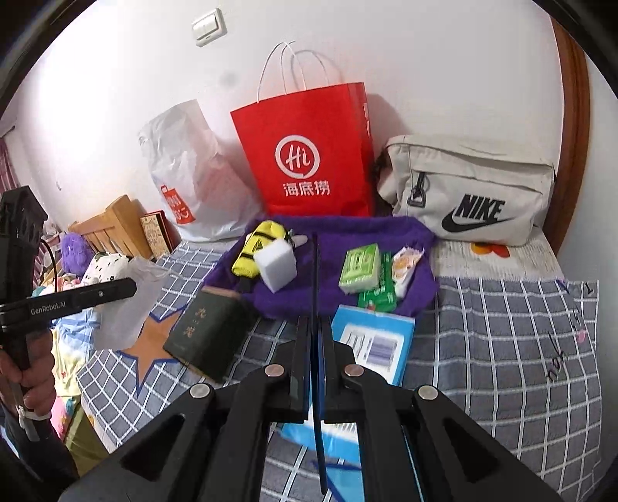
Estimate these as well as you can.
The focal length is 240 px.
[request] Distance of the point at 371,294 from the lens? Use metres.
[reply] 0.32 metres.
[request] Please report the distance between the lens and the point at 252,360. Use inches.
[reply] 12 inches.
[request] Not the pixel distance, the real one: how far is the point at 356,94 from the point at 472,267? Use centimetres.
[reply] 34 centimetres.
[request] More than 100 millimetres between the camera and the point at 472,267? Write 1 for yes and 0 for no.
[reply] 1
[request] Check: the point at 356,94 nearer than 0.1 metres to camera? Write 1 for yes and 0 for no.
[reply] 0
